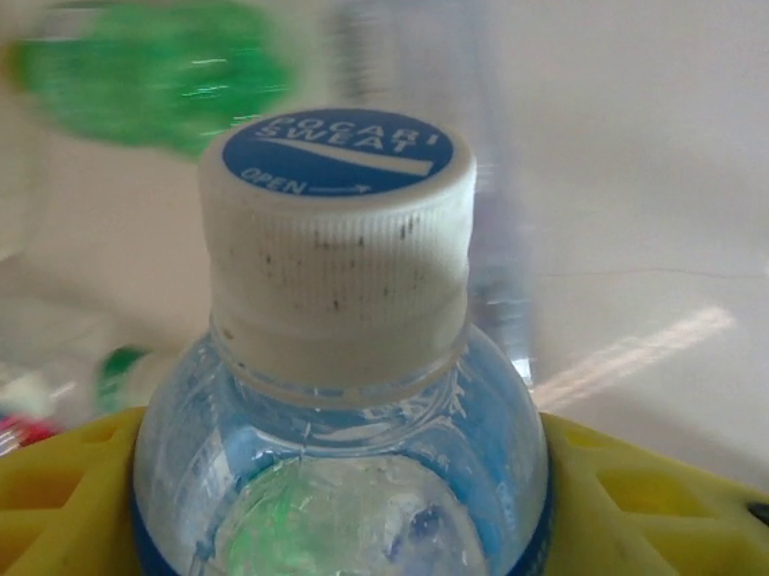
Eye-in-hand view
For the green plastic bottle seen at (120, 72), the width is 50 millimetres.
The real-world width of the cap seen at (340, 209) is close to 36 millimetres.
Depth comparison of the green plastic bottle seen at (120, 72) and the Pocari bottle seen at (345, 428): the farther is the green plastic bottle.
